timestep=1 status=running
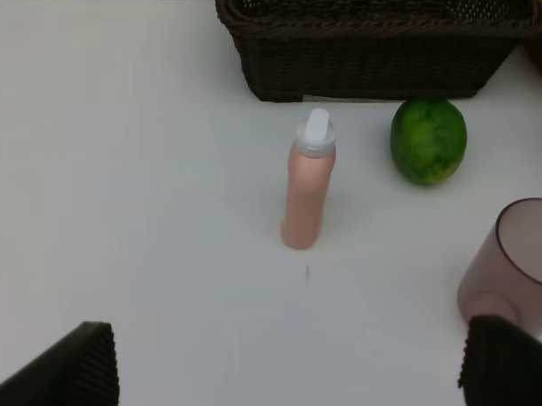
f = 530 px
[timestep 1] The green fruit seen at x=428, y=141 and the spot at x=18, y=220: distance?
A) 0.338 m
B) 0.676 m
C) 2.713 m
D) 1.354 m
A) 0.338 m
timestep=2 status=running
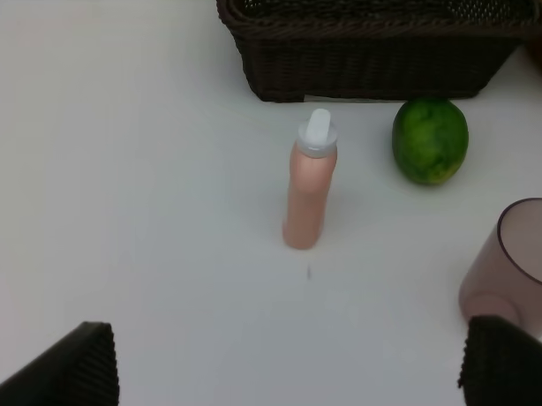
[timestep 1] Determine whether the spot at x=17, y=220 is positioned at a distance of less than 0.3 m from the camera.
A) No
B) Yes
A) No
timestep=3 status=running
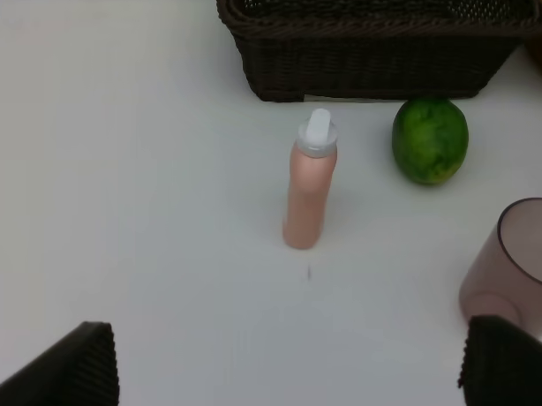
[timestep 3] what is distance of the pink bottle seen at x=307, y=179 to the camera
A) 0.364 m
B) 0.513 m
A) 0.364 m
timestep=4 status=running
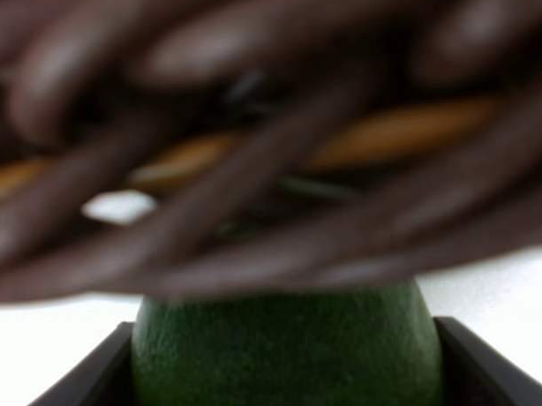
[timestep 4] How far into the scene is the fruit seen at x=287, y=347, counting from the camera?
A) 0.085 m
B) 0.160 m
A) 0.085 m
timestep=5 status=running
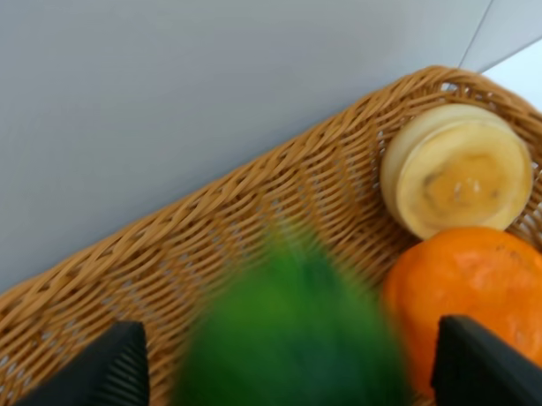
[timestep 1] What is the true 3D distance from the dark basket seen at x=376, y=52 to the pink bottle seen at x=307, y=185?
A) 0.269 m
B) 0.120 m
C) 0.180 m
C) 0.180 m
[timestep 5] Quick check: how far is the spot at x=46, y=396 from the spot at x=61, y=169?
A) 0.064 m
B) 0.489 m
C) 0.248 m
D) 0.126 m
D) 0.126 m
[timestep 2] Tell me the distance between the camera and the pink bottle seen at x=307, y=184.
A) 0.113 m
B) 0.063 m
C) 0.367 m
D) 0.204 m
C) 0.367 m
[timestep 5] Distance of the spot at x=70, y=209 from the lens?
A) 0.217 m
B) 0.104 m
A) 0.217 m
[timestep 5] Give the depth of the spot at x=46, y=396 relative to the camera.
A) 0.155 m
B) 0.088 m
B) 0.088 m
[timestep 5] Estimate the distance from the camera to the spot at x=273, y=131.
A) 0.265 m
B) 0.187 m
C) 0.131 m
A) 0.265 m
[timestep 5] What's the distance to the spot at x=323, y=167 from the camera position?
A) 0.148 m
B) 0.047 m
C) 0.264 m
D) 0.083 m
C) 0.264 m
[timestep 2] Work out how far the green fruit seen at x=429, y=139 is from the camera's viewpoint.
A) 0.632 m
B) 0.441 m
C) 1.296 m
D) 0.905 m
B) 0.441 m
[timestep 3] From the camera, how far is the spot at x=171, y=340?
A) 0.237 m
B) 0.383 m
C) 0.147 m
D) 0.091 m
B) 0.383 m
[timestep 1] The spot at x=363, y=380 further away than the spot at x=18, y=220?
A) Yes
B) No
B) No
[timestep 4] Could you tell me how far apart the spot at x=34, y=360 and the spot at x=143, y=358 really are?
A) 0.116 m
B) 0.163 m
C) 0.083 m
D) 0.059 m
C) 0.083 m
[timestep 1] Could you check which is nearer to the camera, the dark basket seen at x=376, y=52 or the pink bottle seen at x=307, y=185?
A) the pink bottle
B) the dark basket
A) the pink bottle
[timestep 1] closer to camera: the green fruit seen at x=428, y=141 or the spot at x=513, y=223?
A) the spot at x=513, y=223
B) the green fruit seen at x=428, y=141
A) the spot at x=513, y=223
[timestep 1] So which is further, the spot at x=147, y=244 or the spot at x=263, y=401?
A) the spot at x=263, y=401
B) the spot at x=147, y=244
B) the spot at x=147, y=244
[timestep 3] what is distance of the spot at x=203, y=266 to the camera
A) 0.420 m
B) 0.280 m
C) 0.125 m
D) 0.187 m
A) 0.420 m
